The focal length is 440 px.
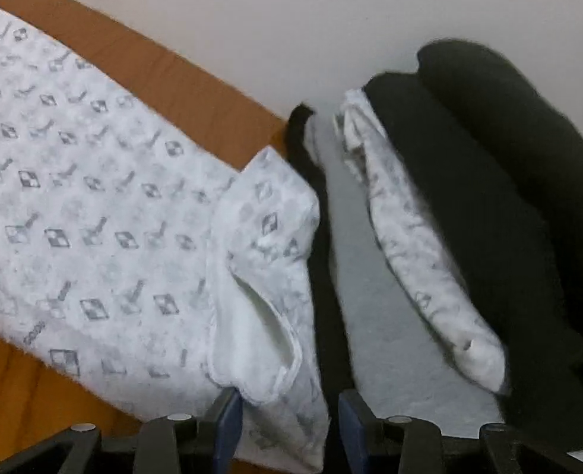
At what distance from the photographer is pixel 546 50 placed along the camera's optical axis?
0.36m

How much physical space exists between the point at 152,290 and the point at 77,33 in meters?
0.24

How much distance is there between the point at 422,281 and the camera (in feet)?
0.70

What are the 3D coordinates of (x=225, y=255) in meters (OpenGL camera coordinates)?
(-0.031, -0.008, -0.211)

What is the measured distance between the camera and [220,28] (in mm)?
359

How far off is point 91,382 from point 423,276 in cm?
15.8

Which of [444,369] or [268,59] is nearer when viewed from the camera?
[444,369]

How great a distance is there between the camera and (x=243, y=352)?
0.559 feet

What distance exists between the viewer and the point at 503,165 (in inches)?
9.26

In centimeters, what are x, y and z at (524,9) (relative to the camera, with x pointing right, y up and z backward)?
(21.5, 22.1, -34.4)

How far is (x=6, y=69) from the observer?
0.20m

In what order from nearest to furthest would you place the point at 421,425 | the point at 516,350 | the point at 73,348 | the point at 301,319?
the point at 421,425 < the point at 73,348 < the point at 516,350 < the point at 301,319

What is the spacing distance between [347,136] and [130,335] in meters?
0.23

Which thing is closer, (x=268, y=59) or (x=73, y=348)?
(x=73, y=348)

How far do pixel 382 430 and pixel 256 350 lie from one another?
0.287 feet

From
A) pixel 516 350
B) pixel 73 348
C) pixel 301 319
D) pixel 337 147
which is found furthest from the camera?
pixel 337 147

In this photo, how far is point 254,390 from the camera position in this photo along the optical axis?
0.507 ft

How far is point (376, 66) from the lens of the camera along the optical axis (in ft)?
1.26

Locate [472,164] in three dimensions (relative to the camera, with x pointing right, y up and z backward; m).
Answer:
(0.106, 0.044, -0.249)

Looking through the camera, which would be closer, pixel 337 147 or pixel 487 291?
pixel 487 291

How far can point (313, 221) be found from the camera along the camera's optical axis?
253 mm

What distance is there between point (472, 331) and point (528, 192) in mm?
86

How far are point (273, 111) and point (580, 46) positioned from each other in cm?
32.0
